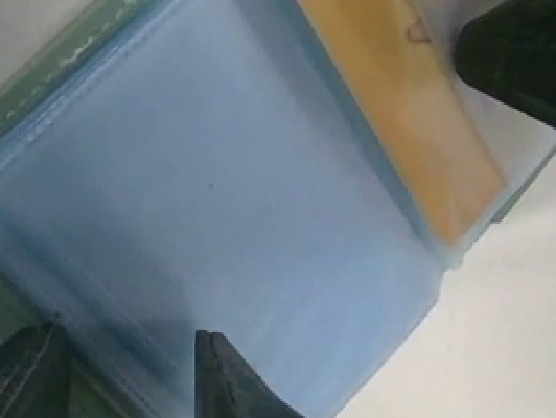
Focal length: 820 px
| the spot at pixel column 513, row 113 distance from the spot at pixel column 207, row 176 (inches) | 3.3 |
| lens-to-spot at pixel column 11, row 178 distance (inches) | 5.4 |
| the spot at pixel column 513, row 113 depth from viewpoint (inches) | 8.0 |
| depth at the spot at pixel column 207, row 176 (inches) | 6.3 |
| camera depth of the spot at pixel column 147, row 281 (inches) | 6.1 |
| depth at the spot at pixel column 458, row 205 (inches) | 7.9 |
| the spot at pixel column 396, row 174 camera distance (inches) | 7.4 |
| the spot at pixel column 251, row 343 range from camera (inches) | 6.9 |
